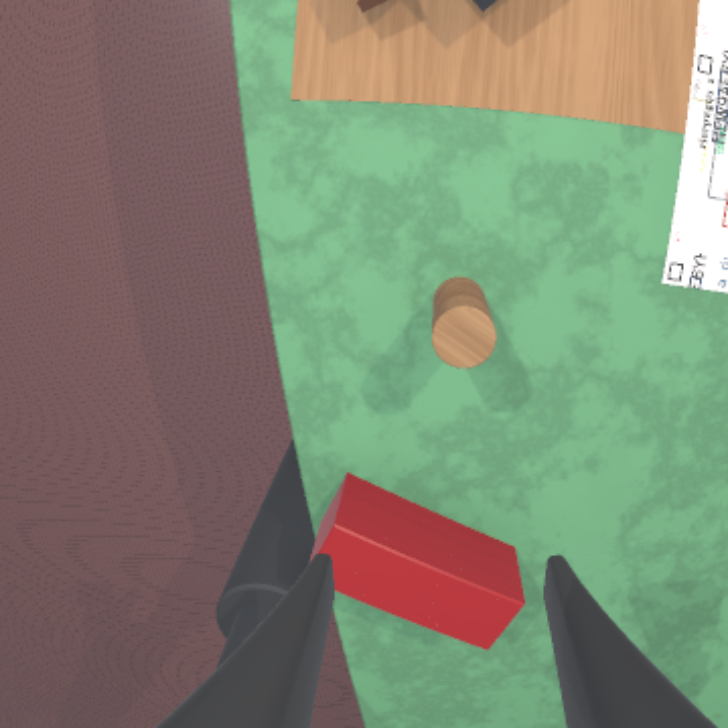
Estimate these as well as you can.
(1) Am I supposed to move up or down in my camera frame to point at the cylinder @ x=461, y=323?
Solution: up
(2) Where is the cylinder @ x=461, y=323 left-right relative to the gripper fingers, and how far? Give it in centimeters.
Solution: 1.1 to the right
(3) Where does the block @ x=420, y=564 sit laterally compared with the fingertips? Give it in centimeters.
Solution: 1.4 to the left
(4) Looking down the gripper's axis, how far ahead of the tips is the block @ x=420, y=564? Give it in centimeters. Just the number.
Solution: 21.2
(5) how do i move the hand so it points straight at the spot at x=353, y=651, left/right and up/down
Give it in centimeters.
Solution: 7.8 to the left; 30.7 down
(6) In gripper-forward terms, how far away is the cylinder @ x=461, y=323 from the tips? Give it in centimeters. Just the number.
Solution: 20.1
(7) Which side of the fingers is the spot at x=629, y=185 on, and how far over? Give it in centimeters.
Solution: 12.3 to the right
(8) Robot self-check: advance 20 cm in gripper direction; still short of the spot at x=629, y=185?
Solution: Yes
